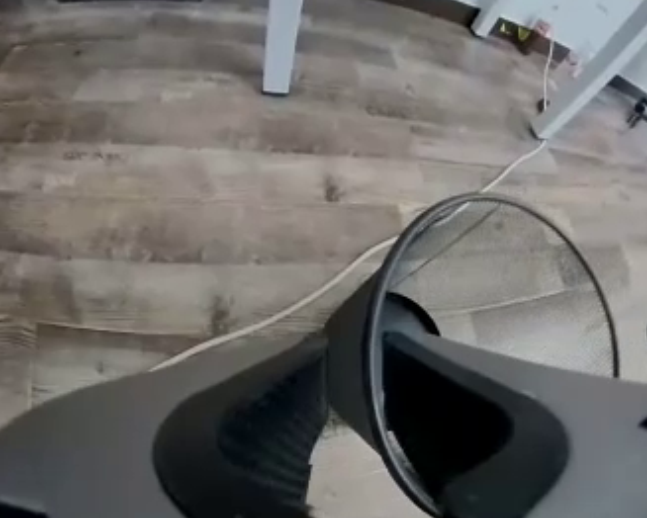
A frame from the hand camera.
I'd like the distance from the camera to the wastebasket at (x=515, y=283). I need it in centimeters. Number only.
50.4
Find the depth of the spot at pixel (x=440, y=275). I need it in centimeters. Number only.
47.8
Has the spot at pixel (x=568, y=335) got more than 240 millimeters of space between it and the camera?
Yes.
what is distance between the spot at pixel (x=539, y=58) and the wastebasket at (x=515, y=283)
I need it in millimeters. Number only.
1129
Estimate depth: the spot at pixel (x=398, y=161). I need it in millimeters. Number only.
535
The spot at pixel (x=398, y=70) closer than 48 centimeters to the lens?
No.
